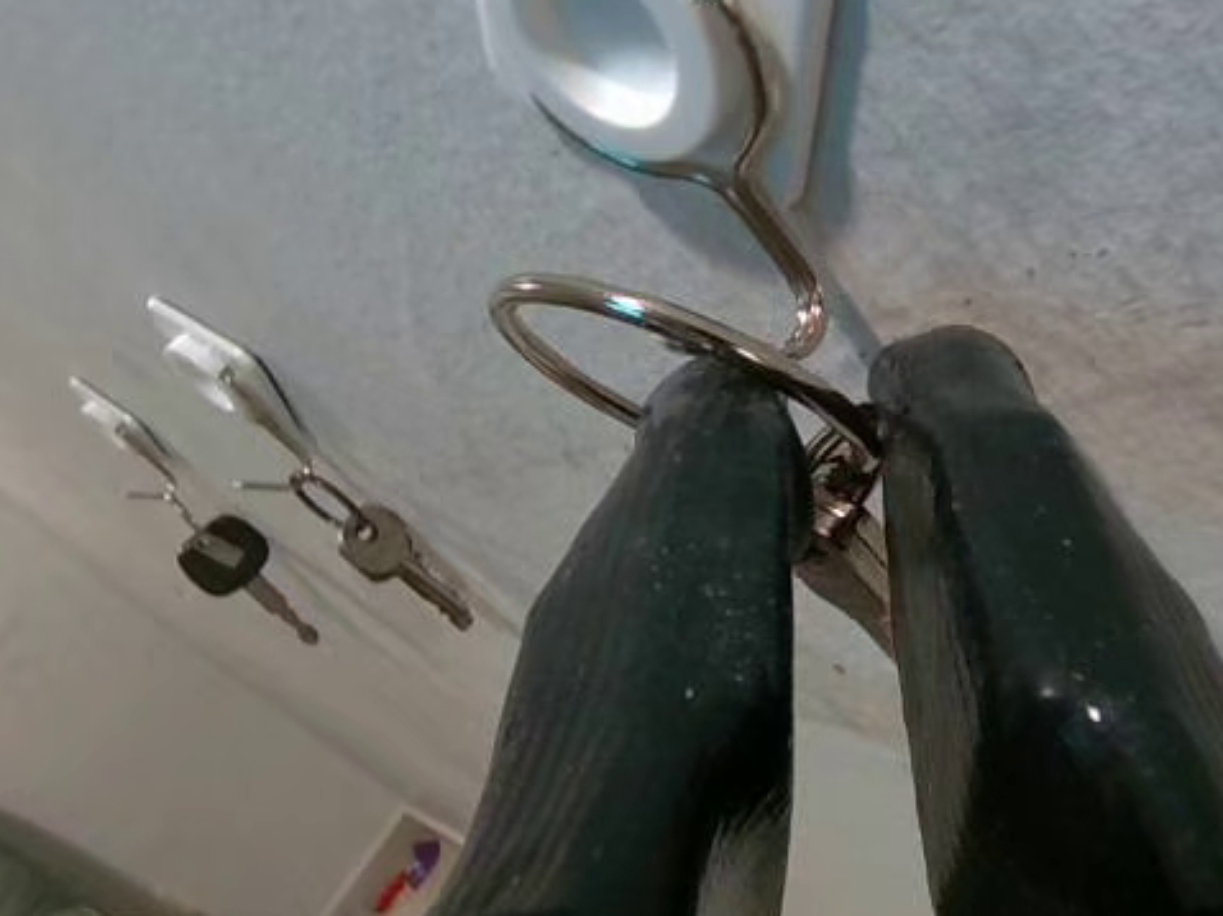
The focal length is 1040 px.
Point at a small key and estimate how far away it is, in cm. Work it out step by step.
Location: (377, 543)
Edges: (349, 514), (463, 628)
Apparent size = sqrt((463 - 349)^2 + (628 - 514)^2) = 161 px
Physical size ≈ 5.4 cm
Depth = focal length * physical size / apparent size = 1040 * 5.4 / 161 = 34.9 cm
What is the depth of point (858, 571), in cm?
12.6
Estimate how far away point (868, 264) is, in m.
0.12
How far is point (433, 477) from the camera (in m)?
0.28
